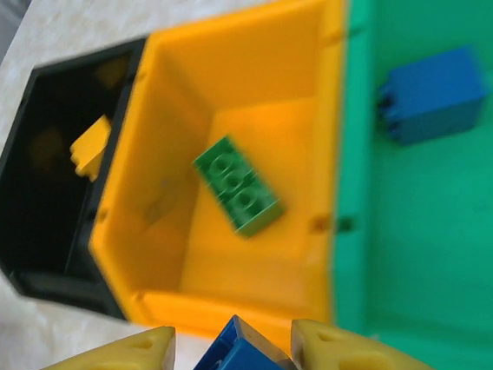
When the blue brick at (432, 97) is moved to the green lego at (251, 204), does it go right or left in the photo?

left

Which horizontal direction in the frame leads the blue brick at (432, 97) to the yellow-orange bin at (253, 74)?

left

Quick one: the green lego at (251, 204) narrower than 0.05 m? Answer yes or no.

yes

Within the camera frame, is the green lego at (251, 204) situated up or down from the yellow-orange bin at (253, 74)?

down

